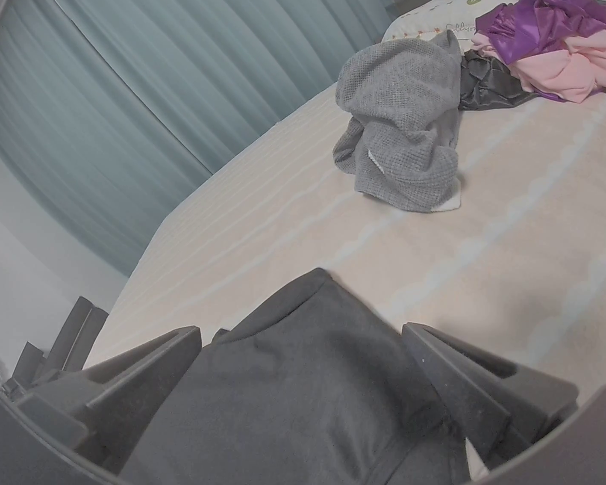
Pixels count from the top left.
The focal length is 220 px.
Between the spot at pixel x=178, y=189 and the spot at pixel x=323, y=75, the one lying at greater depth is the spot at pixel x=178, y=189.
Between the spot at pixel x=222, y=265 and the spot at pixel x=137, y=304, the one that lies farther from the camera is the spot at pixel x=137, y=304.
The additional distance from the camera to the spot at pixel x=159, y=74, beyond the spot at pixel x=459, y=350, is 85.0 centimetres.
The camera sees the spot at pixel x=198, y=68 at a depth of 94.4 centimetres.
